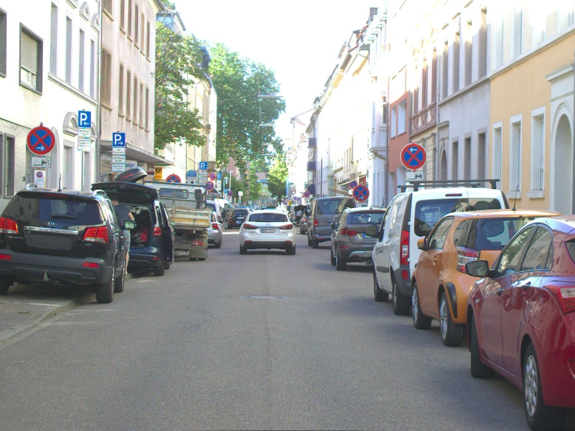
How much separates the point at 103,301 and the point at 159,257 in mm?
6942

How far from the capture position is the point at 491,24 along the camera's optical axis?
34.0 metres

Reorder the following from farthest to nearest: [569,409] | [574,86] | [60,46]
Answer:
1. [60,46]
2. [574,86]
3. [569,409]

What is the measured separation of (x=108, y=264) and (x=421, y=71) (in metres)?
33.3

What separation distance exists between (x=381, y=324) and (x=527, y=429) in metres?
7.65

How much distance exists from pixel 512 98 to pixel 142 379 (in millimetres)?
21818

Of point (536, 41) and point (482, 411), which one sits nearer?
point (482, 411)

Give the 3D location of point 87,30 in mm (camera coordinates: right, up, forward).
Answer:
(-6380, 5875, 39281)

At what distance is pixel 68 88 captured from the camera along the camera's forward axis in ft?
118

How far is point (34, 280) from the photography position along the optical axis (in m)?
18.7

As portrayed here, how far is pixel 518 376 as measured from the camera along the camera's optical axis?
30.5ft

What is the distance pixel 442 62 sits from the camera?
4398 cm

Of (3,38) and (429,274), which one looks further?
(3,38)

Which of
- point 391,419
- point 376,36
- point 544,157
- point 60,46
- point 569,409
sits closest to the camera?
point 569,409

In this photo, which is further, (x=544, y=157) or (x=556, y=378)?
(x=544, y=157)

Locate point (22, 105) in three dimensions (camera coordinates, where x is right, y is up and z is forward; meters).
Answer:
(-6.30, 2.61, 29.22)

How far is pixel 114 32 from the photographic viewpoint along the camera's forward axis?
45.8m

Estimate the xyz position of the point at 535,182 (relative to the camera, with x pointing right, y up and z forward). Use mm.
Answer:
(5609, 742, 27857)

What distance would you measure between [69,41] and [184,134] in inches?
1612

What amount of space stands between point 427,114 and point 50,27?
1869cm

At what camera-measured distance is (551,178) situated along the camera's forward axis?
27001 mm

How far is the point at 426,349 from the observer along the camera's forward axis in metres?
13.2

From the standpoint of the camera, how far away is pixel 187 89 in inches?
2935
